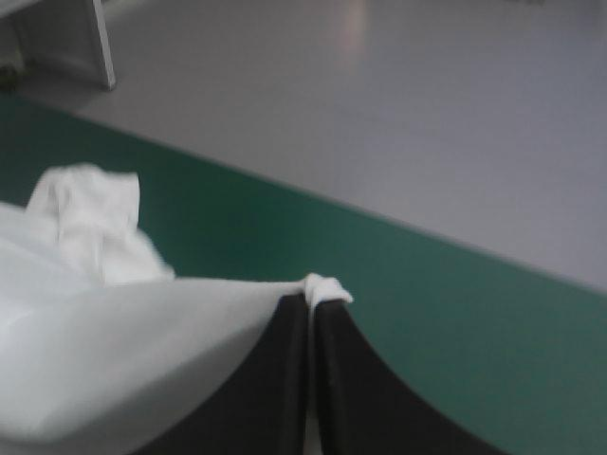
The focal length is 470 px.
From the lens, the spot at pixel x=68, y=65 is about 2378 mm away.
Of the spot at pixel x=385, y=237 and the spot at pixel x=266, y=404, the camera is closer to the spot at pixel x=266, y=404.
Between the spot at pixel x=579, y=302 and the spot at pixel x=527, y=376, the one closer to the camera is the spot at pixel x=527, y=376.
Measured point to point, the spot at pixel x=466, y=366 and the spot at pixel x=527, y=376 are 74 mm apart.
